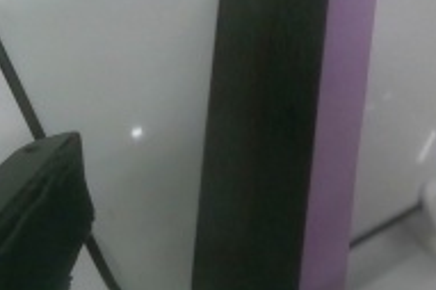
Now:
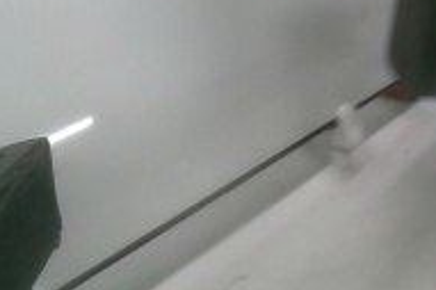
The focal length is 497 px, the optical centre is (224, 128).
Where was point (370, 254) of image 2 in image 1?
out of view
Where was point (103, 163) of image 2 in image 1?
out of view
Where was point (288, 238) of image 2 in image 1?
out of view
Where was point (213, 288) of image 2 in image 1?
out of view
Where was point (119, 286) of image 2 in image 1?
out of view
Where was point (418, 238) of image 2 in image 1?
out of view
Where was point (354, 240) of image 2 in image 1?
out of view
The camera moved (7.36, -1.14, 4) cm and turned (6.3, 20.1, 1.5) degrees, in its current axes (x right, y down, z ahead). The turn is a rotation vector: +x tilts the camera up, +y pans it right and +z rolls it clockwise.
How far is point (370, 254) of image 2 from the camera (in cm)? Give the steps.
In image 1: out of view, so can't triangulate
Depth by eye ≈ 22.7 cm
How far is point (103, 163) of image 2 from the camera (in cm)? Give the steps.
In image 1: out of view, so can't triangulate
Depth by eye ≈ 17.7 cm
